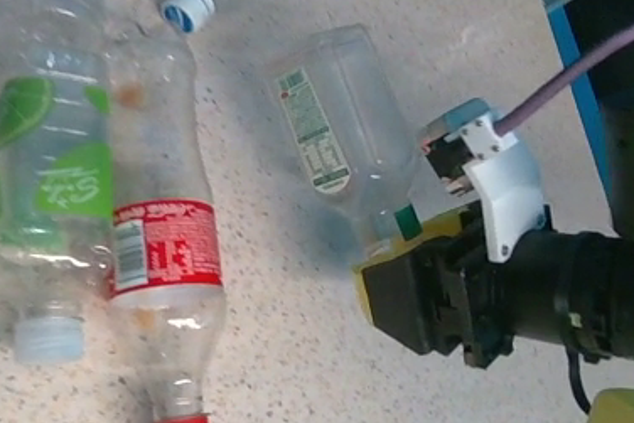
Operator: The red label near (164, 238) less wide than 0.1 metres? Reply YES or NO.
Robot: YES
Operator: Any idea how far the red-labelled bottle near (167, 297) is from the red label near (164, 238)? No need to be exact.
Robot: 0.03 metres
